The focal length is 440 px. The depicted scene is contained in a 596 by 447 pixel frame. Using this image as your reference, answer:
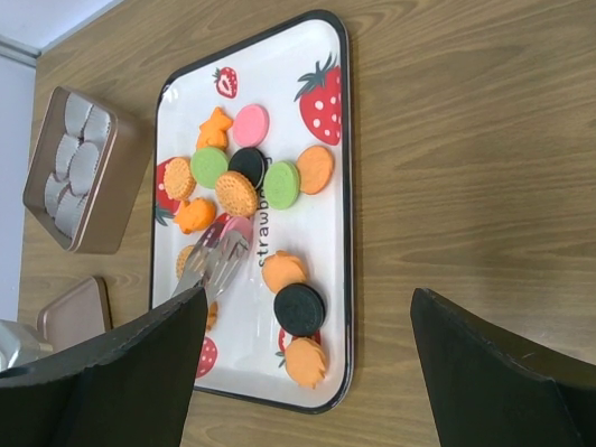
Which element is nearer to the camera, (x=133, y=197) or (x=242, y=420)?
(x=242, y=420)

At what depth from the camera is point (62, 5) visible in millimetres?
704

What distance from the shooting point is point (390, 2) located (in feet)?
1.217

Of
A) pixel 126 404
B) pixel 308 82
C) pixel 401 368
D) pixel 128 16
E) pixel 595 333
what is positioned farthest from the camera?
pixel 128 16

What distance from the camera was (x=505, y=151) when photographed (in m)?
0.301

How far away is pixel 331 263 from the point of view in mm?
373

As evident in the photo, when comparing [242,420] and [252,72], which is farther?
[252,72]

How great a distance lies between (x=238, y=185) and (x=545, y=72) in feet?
0.866

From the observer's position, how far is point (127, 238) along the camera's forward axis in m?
0.572

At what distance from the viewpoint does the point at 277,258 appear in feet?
1.261

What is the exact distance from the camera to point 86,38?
0.703m

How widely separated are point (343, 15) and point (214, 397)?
1.287 ft

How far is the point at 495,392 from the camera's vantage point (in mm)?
83

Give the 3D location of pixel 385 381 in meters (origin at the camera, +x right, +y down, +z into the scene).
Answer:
(0.069, 0.123, 0.336)

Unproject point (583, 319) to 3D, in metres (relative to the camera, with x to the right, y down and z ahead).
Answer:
(0.176, 0.060, 0.262)

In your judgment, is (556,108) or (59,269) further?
(59,269)

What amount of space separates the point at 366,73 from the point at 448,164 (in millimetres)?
113

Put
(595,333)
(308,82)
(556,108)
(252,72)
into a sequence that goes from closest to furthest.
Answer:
(595,333), (556,108), (308,82), (252,72)

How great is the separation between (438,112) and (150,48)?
42.1cm

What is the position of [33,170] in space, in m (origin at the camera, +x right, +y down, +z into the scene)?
(-0.387, -0.077, 0.647)

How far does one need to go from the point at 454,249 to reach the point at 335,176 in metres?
0.119

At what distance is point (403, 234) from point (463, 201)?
5.2 cm

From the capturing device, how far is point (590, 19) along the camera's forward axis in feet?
0.911
